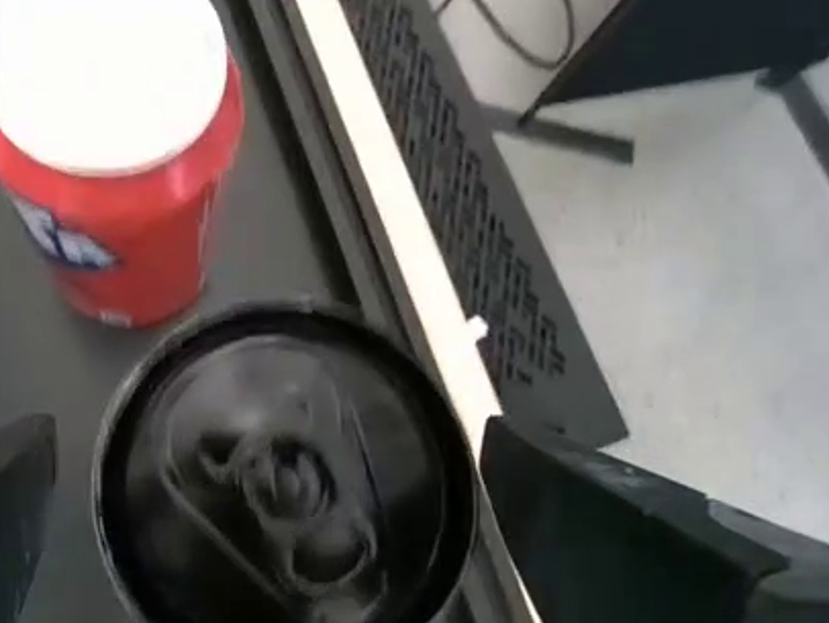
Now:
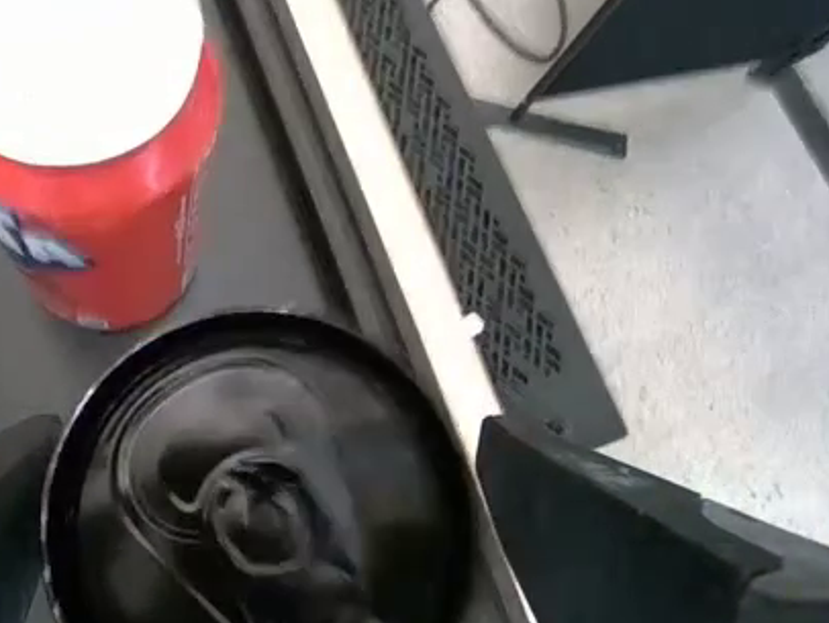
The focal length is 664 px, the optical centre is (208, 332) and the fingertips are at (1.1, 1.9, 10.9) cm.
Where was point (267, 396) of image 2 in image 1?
[289, 381]
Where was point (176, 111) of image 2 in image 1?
[204, 127]
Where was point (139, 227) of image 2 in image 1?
[165, 231]
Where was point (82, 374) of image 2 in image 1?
[104, 367]
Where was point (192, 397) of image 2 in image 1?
[223, 380]
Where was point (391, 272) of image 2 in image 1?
[395, 272]
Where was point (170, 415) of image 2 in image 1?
[203, 394]
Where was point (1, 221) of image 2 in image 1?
[39, 223]
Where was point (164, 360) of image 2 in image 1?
[194, 347]
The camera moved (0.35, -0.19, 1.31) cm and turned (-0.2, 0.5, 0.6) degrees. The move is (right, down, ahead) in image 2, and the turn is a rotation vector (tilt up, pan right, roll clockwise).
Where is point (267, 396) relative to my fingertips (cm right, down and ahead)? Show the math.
Match in image 1: (289, 381)
Lens distortion: small
Without the rotation = (289, 381) rotated by (0.2, -0.5, -0.6) degrees = (284, 378)
Parallax in y = 378 - 396 = -18 px
Pixels from centre = 378 - 332 = 46 px
Depth = (focal length * move down - pixels from centre * move ahead) / parallax = (664 * (-0.19) - 46 * 1.31) / (-18) = (-126.16 - 60.26) / (-18) = -186.42 / (-18) = 10.4 cm
Right of the camera = (x - centre x) * depth / focal length = (267 - 208) * 10.4 / 664 = 0.9 cm
Down from the camera = (y - centre y) * depth / focal length = (396 - 332) * 10.4 / 664 = 1.0 cm
From the fingertips = (right, down, depth) - fingertips = (0.9, 1.0, 10.4) - (1.1, 1.9, 10.9) = (-0.2, -0.9, -0.5) cm
Between the fingers? maybe
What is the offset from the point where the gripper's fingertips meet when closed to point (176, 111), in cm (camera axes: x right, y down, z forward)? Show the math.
Match in image 1: (204, 127)
Lens distortion: small
Without the rotation = (204, 127) rotated by (0.2, -0.5, -0.6) degrees = (196, 125)
Parallax in x = 196 - 176 = 20 px
Pixels from centre = 196 - 208 = -12 px
Depth = (focal length * move right - pixels from centre * move ahead) / parallax = (664 * 0.35 - (-12) * 1.31) / 20 = (232.4 - (-15.72)) / 20 = 248.12 / 20 = 12.4 cm
Right of the camera = (x - centre x) * depth / focal length = (176 - 208) * 12.4 / 664 = -0.6 cm
Down from the camera = (y - centre y) * depth / focal length = (111 - 332) * 12.4 / 664 = -4.1 cm
From the fingertips = (right, down, depth) - fingertips = (-0.6, -4.1, 12.4) - (1.1, 1.9, 10.9) = (-1.7, -6.0, 1.5) cm
Between the fingers? no
